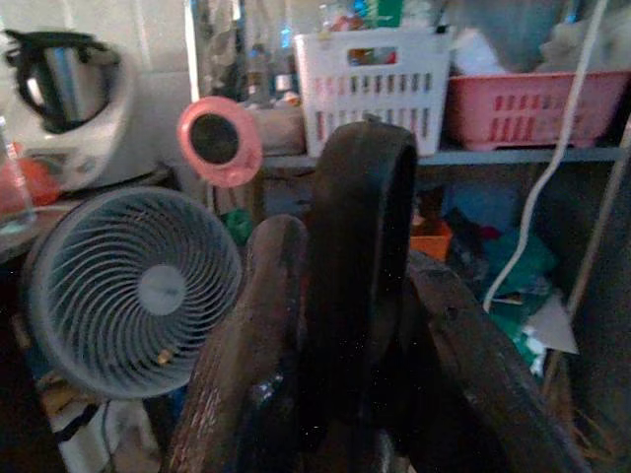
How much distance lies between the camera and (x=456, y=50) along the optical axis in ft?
2.12

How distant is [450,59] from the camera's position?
65.2 cm

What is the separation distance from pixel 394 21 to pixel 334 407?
34.79 inches

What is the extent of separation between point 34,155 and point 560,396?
1195 mm

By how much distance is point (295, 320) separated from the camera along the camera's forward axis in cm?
6.4

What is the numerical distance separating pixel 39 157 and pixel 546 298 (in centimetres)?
106.5

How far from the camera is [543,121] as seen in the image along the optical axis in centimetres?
65.2

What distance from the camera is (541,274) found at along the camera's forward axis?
85.9cm

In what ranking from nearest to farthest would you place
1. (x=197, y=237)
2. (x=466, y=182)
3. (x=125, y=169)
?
(x=197, y=237) < (x=125, y=169) < (x=466, y=182)

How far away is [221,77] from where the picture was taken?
0.80 meters

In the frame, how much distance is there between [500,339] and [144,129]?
98.6cm

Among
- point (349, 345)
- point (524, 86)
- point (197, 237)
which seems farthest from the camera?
point (524, 86)

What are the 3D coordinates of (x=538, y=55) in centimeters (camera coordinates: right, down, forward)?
(49.3, -39.8, 87.7)

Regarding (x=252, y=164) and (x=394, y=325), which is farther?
(x=252, y=164)

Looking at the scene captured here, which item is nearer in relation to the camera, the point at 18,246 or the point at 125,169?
the point at 18,246

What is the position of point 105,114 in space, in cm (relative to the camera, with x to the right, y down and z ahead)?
(-44.8, -25.1, 82.8)

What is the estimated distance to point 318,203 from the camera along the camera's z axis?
66 millimetres

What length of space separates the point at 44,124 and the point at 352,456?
94.4 cm

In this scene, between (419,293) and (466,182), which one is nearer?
(419,293)

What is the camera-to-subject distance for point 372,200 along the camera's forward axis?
62 mm

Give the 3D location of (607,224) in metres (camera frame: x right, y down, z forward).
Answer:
(0.555, -0.018, 0.750)

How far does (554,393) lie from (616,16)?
732 mm

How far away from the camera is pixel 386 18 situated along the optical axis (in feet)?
2.63
